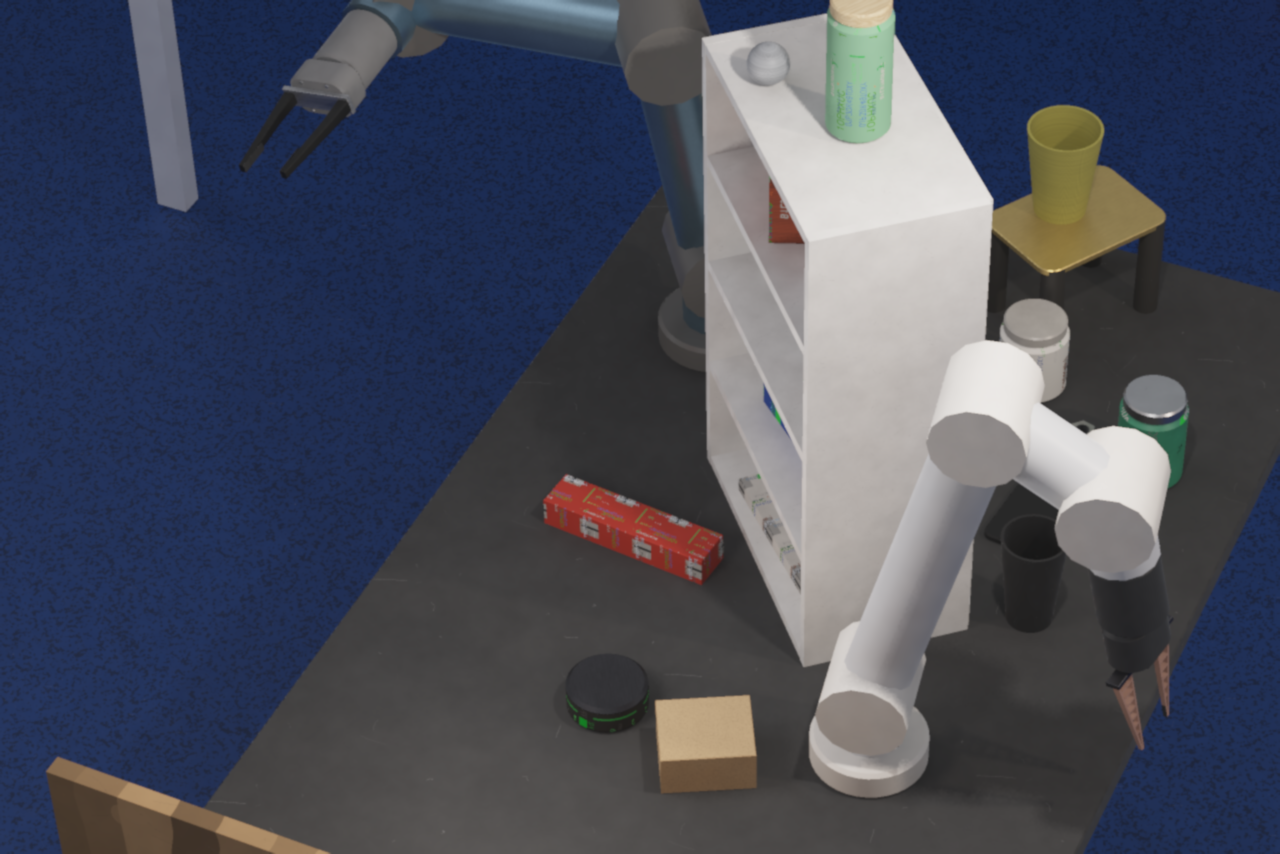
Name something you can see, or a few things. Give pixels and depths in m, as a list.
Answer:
- jar (859, 69): 3.337 m
- box (633, 529): 3.786 m

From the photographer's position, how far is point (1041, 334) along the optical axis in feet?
12.830

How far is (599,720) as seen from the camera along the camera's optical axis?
360.2 cm

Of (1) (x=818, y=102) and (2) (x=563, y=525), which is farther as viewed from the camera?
(2) (x=563, y=525)

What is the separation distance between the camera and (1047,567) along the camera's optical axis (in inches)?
143.03

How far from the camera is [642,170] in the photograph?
557.1 centimetres

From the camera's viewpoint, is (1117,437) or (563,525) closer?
(1117,437)

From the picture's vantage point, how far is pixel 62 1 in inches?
233.93

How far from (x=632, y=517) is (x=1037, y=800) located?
1.819 feet

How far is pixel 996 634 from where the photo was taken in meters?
3.708

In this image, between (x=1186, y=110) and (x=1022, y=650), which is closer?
(x=1022, y=650)

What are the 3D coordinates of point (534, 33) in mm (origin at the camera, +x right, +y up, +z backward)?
(-113, 423, -3818)

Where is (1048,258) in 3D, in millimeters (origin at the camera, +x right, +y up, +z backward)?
(455, 188, -3954)

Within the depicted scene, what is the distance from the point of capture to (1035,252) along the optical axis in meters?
3.962

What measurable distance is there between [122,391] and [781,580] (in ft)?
5.672

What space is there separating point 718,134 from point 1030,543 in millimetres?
538

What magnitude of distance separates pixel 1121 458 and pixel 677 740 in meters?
0.578

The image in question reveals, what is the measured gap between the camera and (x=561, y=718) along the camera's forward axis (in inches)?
143.06
